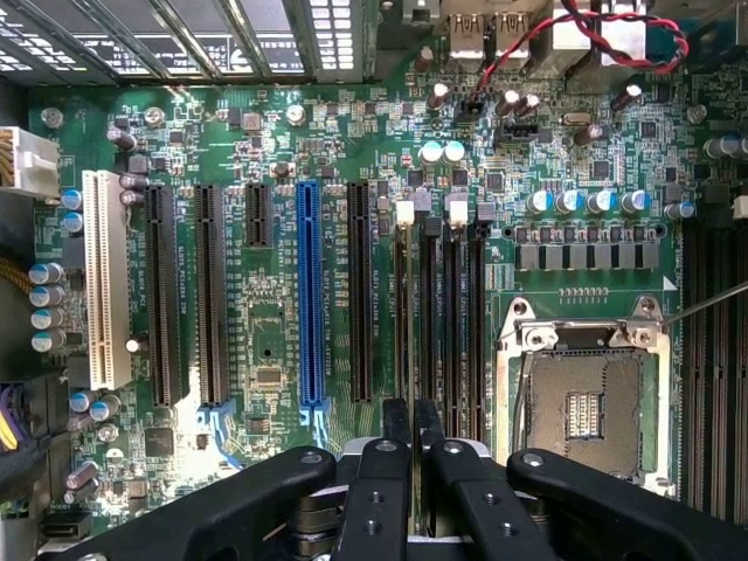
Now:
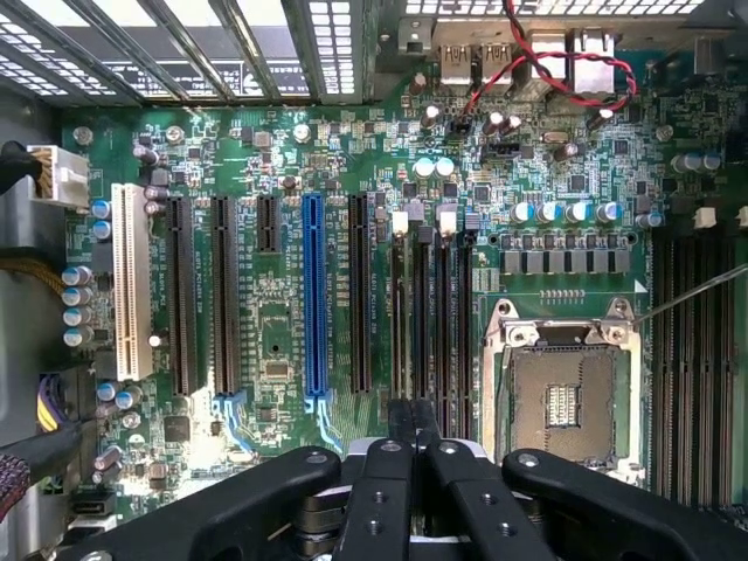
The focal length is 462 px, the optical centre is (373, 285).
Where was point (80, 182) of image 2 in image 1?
[48, 169]
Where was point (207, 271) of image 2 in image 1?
[191, 268]
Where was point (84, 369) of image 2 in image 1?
[55, 377]
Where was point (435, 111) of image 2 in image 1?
[443, 89]
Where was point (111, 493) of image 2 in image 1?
[87, 514]
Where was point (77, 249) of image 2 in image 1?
[47, 244]
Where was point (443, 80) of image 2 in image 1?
[453, 53]
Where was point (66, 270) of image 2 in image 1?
[33, 267]
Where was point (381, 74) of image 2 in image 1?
[383, 50]
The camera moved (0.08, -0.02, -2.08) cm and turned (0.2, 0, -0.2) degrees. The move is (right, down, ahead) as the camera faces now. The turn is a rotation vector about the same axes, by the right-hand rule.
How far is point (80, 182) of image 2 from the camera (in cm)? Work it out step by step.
Match in image 1: (48, 169)
Lens distortion: small
With the camera's turn undone = (48, 169) rotated by (-0.2, 0, 0.2) degrees = (49, 170)
Parallax in x = 49 − 80 = -31 px
Pixels from centre = 49 − 373 = -324 px
Depth = (focal length × move right − pixels from centre × move ahead) ÷ parallax = (462 × 0.08 − (-324) × (-2.08)) ÷ (-31) = (36.96 − 673.92) ÷ (-31) = -636.96 ÷ (-31) = 20.5 cm
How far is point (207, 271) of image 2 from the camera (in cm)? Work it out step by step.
Match in image 1: (191, 268)
Lens distortion: small
With the camera's turn undone = (191, 268) rotated by (-0.2, 0, 0.2) degrees = (191, 269)
Parallax in x = 191 − 207 = -16 px
Pixels from centre = 191 − 373 = -182 px
Depth = (focal length × move right − pixels from centre × move ahead) ÷ parallax = (462 × 0.08 − (-182) × (-2.08)) ÷ (-16) = (36.96 − 378.56) ÷ (-16) = -341.6 ÷ (-16) = 21.4 cm
